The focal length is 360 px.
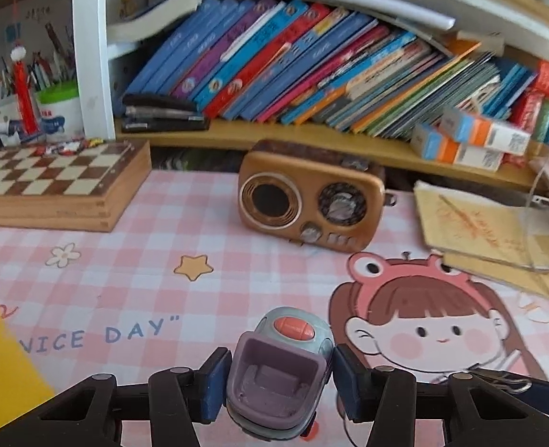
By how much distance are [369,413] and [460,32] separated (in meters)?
0.603

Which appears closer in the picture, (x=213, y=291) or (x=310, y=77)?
(x=213, y=291)

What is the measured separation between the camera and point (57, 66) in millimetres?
545

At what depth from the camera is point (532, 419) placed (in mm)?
56

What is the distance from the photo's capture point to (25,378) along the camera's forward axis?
0.157 m

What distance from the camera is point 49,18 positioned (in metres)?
0.571

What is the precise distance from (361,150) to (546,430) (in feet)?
1.526

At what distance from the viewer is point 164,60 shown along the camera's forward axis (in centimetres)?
47.2

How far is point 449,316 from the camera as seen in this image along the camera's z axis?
11.54 inches

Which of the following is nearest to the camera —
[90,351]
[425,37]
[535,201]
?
[90,351]

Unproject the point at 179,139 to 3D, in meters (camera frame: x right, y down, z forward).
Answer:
(-0.130, -0.117, 0.472)

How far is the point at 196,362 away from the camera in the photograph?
23.9 cm

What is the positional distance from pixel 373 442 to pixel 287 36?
49.9 centimetres

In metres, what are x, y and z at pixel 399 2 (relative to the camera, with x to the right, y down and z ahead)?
(0.164, -0.307, 0.397)

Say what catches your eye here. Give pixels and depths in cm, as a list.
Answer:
- toy car (282, 375): 12.7 cm
- tabletop (141, 267): 31.5 cm

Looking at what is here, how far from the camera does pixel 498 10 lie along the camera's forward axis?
41.0cm

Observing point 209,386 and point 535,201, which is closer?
point 209,386

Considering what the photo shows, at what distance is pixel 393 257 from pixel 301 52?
0.310 metres
